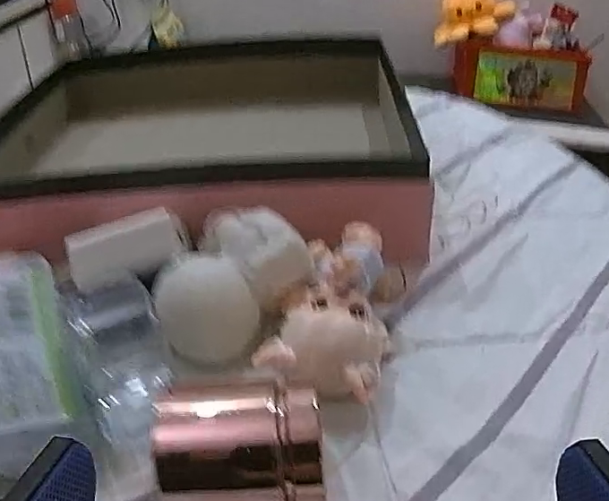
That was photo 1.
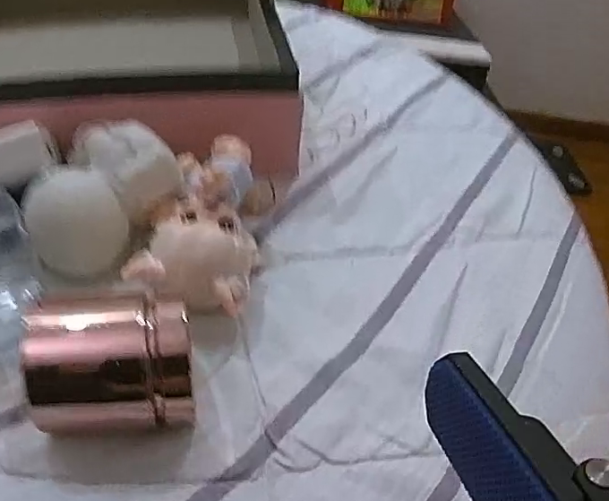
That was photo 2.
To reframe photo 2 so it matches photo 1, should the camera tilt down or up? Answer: up
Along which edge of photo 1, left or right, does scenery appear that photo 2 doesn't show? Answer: left
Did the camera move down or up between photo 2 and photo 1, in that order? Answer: up
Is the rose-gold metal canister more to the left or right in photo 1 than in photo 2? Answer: right
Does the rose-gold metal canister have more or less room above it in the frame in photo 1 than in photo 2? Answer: more
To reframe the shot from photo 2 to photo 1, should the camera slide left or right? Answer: left
